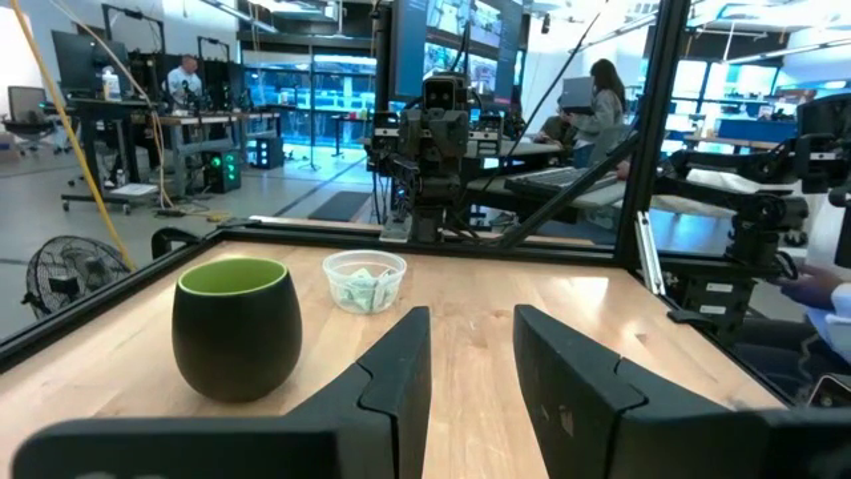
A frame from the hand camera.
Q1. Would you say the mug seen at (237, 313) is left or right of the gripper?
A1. The answer is left.

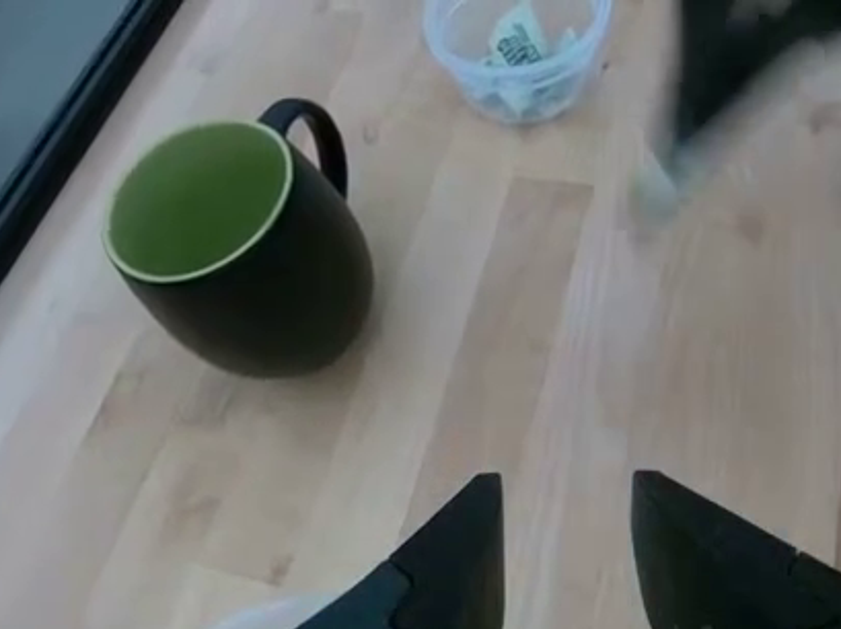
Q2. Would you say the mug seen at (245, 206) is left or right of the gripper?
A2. The answer is left.

